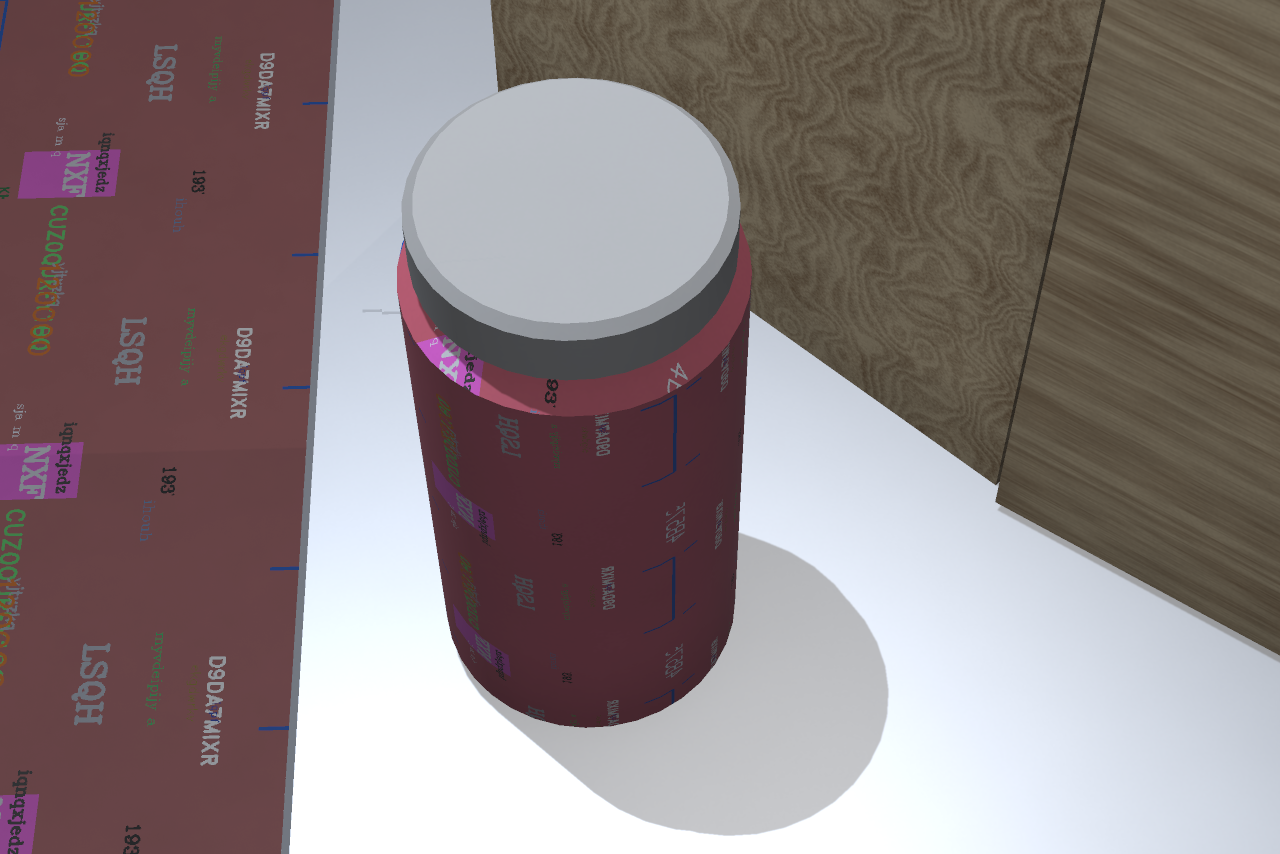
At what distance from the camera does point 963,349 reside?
499mm

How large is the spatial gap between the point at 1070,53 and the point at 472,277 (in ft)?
0.379

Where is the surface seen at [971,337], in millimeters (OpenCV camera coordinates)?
(70, -19, 494)

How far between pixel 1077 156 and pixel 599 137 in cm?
8.9

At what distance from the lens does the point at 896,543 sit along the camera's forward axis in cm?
51.7

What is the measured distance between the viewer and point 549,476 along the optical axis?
1.336 ft

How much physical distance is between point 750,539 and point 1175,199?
14.1 cm

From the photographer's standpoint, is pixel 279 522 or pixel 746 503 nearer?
pixel 746 503

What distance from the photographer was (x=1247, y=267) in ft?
1.367

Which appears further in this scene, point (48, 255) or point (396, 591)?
point (48, 255)

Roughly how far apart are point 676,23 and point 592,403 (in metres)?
0.135

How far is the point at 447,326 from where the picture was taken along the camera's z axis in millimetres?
389

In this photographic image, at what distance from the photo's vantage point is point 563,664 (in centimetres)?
46.4

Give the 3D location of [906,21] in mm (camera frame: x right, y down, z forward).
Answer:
(50, -76, 441)

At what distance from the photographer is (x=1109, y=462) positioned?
0.484 meters

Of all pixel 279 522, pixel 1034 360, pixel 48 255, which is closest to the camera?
pixel 1034 360

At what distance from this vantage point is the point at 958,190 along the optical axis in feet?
1.521
